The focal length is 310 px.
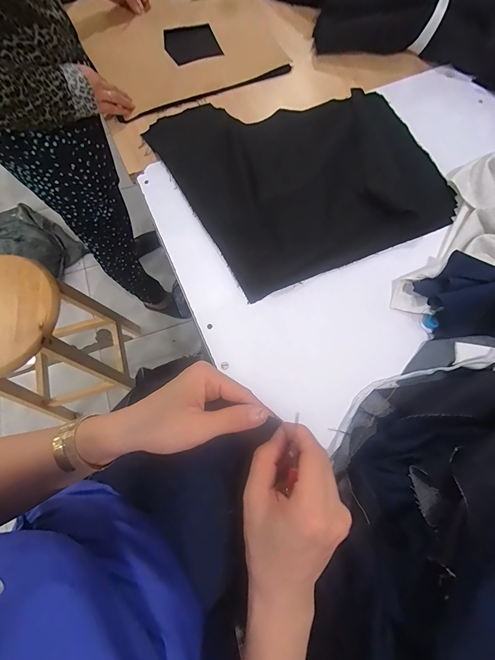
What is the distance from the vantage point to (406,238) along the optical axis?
0.52 meters

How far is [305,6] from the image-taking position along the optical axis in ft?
2.44

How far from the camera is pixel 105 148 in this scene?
0.68 meters

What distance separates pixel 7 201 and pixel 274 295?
4.954ft

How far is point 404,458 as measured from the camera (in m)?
0.35

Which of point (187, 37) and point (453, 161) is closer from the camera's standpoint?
point (453, 161)

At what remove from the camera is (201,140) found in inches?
22.26

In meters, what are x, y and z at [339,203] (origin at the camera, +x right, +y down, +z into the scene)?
(0.154, -0.212, 0.513)

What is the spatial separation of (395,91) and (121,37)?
2.041ft

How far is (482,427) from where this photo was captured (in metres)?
0.34

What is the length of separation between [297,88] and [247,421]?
2.355 feet

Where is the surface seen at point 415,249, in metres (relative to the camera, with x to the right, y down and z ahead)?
(0.280, -0.134, 0.510)

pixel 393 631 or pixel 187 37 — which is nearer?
pixel 393 631

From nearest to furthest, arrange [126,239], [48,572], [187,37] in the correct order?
[48,572] → [187,37] → [126,239]

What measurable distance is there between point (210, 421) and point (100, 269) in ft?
4.26

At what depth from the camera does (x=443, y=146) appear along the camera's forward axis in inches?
22.78

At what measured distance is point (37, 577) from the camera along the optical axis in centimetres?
18.2

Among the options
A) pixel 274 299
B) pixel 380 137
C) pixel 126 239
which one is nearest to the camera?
pixel 274 299

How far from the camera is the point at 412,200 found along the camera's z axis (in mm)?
533

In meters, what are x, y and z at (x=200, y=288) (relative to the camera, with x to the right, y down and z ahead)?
(-0.075, -0.067, 0.491)

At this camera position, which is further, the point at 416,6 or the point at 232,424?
the point at 416,6

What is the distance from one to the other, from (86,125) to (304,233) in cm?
50.2

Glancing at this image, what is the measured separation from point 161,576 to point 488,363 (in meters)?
0.46
